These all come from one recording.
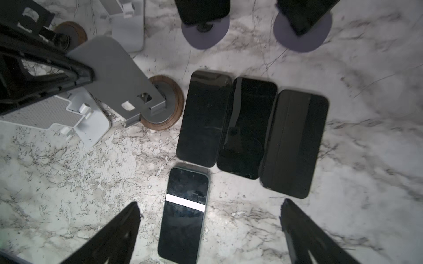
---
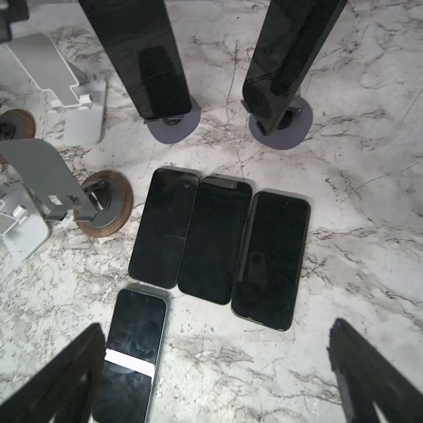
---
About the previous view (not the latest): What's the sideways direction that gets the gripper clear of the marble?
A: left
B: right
B
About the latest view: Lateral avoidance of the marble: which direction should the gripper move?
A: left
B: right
A
